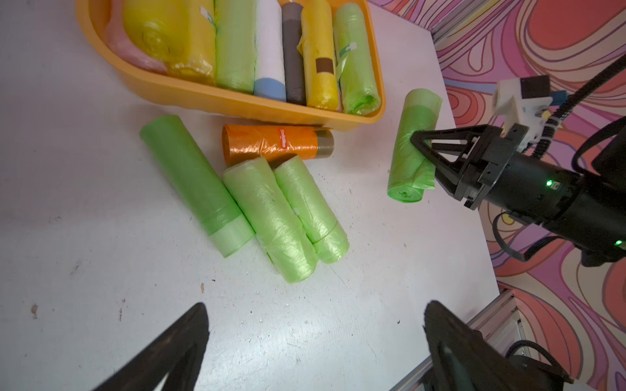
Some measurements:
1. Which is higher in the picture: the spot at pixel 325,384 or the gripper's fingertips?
the gripper's fingertips
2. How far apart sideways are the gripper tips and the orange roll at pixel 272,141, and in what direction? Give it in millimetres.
left: 50 millimetres
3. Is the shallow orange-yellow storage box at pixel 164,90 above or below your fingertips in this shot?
above
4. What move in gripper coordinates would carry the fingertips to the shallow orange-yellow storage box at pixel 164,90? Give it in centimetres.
left: 14 centimetres, up: 8 centimetres, forward: 16 centimetres
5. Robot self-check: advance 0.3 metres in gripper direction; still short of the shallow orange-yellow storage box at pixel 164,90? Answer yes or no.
no
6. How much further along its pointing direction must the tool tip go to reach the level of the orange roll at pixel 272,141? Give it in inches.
8 inches
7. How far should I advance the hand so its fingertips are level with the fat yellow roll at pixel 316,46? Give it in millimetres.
268 millimetres
